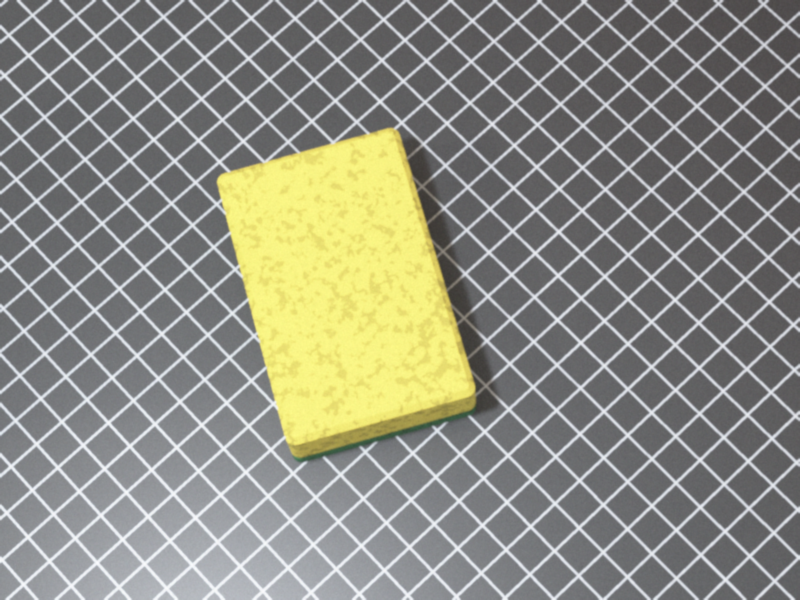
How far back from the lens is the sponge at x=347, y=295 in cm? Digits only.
66.6

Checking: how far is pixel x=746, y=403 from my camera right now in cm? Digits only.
67.7

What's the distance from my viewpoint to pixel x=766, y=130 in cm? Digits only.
70.6

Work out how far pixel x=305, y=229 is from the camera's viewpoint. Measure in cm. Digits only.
67.4

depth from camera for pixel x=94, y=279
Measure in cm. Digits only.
70.1

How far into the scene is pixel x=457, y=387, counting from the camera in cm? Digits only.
65.5

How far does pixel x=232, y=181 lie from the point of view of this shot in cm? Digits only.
68.0

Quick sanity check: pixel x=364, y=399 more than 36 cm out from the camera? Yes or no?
Yes

